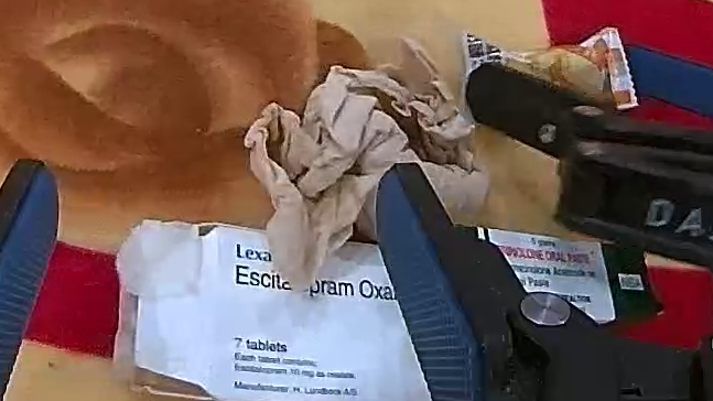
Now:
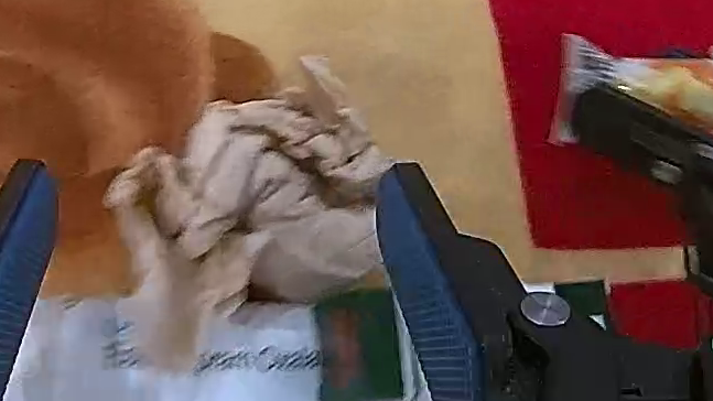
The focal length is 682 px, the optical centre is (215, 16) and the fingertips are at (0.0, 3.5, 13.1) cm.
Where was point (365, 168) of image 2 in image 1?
[451, 130]
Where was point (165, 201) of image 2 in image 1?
[288, 149]
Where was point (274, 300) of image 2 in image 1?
[372, 240]
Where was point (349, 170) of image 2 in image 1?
[441, 130]
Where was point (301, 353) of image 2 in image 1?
[391, 287]
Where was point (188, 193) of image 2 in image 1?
[312, 139]
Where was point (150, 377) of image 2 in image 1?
[271, 296]
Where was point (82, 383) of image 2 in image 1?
[214, 298]
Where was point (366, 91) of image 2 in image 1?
[449, 72]
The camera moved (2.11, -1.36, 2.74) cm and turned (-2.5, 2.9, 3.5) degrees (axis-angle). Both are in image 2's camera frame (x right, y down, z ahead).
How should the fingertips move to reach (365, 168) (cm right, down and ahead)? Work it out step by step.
In image 1: (451, 130)
Lens distortion: small
With the camera's turn undone = (451, 130) rotated by (2.5, -2.9, -3.5) degrees = (417, 85)
Shift in y = 85 − 168 = -83 px
Pixels from centre = 85 − 16 = 69 px
Depth = (focal length × move down − pixels from centre × move ahead) / shift = (682 × (-1.36) − 69 × 2.74) / (-83) = (-927.52 − 189.06) / (-83) = -1116.58 / (-83) = 13.5 cm
Right of the camera ≈ 3.1 cm
Down from the camera ≈ 3.1 cm
Offset = (right, down, depth) − fingertips = (3.1, 3.1, 13.5) − (0.0, 3.5, 13.1) = (3.1, -0.4, 0.4) cm
Between the fingers? maybe
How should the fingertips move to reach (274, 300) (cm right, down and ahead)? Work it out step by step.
In image 1: (372, 240)
Lens distortion: noticeable, but triangulation still works here
With the camera's turn undone = (372, 240) rotated by (2.5, -2.9, -3.5) degrees = (346, 197)
Shift in y = 197 − 300 = -103 px
Pixels from centre = 197 − 16 = 181 px
Depth = (focal length × move down − pixels from centre × move ahead) / shift = (682 × (-1.36) − 181 × 2.74) / (-103) = (-927.52 − 495.94) / (-103) = -1423.46 / (-103) = 13.8 cm
Right of the camera ≈ 1.3 cm
Down from the camera ≈ 6.1 cm
Offset = (right, down, depth) − fingertips = (1.3, 6.1, 13.8) − (0.0, 3.5, 13.1) = (1.3, 2.6, 0.7) cm
Between the fingers? no
